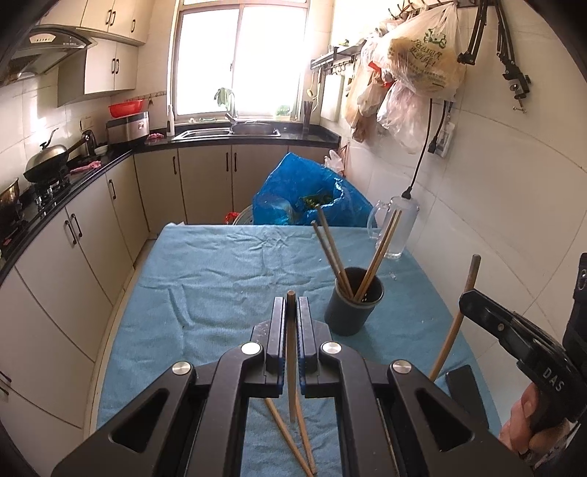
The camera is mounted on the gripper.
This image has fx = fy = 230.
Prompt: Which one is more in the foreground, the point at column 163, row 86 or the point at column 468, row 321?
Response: The point at column 468, row 321

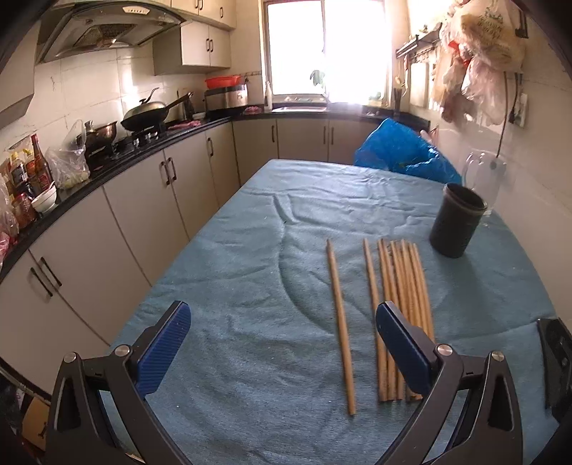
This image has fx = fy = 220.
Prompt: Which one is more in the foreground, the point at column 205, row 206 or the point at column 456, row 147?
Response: The point at column 456, row 147

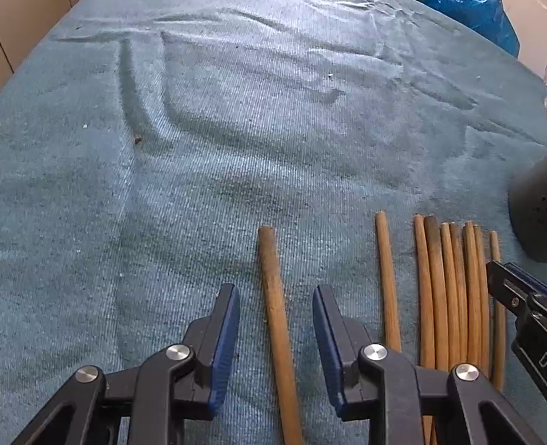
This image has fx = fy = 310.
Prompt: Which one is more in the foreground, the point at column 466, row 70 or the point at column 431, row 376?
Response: The point at column 431, row 376

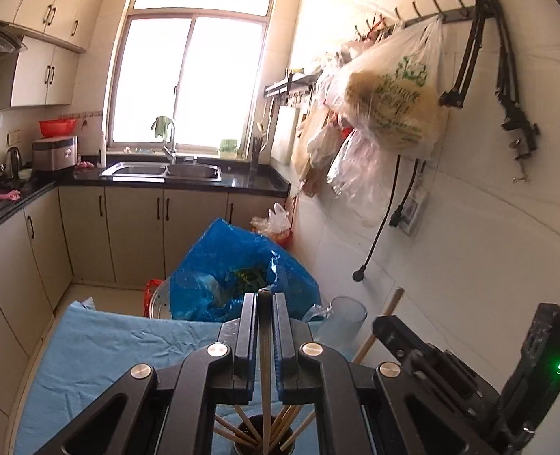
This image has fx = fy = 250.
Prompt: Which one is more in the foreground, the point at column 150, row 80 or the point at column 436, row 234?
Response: The point at column 436, row 234

